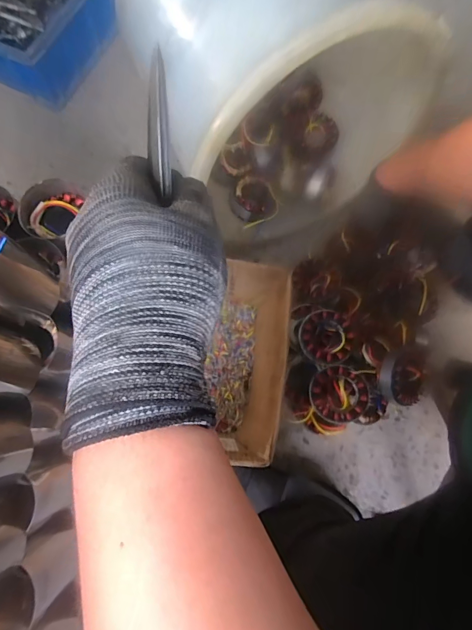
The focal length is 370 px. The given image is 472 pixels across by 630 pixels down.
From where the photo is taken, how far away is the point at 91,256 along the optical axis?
162 millimetres

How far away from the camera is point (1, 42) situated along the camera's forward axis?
69.3 centimetres

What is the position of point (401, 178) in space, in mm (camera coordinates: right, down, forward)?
(217, -179, 485)

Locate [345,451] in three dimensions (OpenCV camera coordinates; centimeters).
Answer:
(19.4, 24.3, 66.8)

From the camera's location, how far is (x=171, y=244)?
0.512 ft

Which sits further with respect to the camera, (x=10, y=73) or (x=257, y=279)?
(x=10, y=73)

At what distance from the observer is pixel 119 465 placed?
0.387ft

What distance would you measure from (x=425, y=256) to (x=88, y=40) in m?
0.845

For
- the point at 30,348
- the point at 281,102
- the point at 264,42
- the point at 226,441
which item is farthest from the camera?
the point at 281,102

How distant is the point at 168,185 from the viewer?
0.633 feet

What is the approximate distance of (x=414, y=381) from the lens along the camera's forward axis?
1.946 feet

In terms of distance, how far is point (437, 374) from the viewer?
2.260ft

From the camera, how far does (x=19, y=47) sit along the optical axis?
2.304 ft

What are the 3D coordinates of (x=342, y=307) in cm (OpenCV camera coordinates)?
(19.4, -1.5, 68.0)

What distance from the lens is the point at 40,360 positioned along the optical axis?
1.460 ft

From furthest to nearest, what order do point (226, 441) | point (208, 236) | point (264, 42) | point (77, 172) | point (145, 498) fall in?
point (77, 172) > point (226, 441) > point (264, 42) > point (208, 236) > point (145, 498)

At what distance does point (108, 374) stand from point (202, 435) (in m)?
0.040

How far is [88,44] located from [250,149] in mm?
465

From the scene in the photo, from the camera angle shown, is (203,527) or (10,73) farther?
(10,73)

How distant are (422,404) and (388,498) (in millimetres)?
180

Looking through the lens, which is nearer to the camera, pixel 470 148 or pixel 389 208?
pixel 470 148

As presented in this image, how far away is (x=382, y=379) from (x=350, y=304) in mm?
154

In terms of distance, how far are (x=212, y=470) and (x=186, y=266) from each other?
0.262 ft
